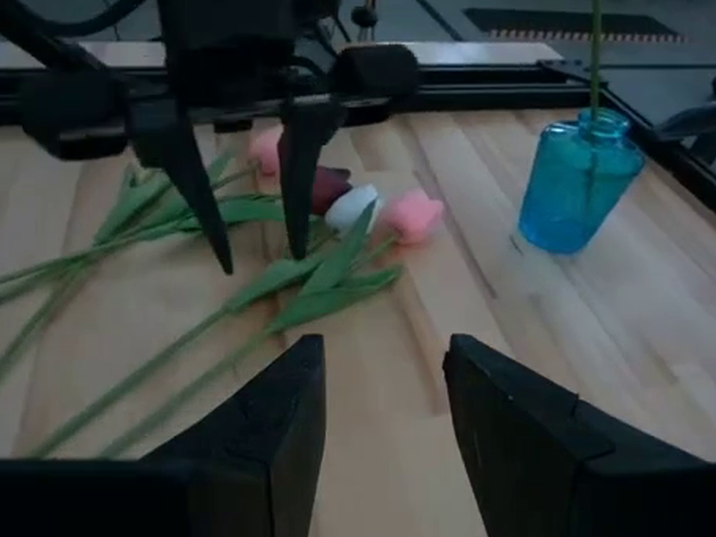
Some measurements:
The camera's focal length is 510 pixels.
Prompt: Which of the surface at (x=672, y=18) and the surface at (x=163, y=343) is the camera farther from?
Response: the surface at (x=672, y=18)

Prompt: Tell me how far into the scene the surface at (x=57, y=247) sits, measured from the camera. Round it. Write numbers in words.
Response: thirteen inches

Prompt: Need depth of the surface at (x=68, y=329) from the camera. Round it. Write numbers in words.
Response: eleven inches

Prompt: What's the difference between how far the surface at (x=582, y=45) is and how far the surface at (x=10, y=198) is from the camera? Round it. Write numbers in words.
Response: one hundred seven inches

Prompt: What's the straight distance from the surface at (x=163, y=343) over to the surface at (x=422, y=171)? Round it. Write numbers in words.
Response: ten inches

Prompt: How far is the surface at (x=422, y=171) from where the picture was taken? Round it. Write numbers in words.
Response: eighteen inches

